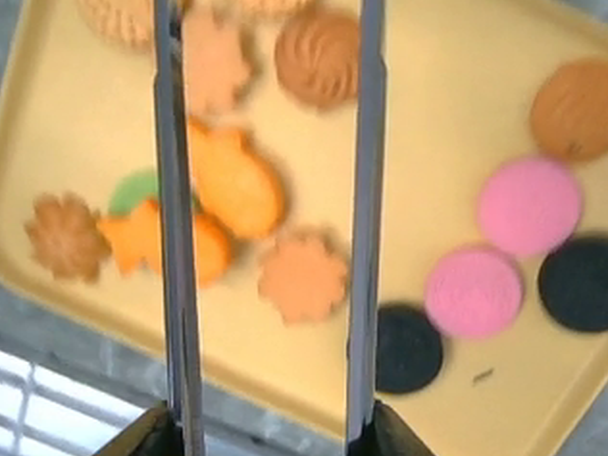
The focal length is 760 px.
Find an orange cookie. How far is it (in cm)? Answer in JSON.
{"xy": [585, 108], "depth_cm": 31.1}
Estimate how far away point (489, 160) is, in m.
0.331
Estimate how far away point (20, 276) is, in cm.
37.9
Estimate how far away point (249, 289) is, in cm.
37.0
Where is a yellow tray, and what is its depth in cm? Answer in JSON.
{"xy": [474, 37], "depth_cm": 31.2}
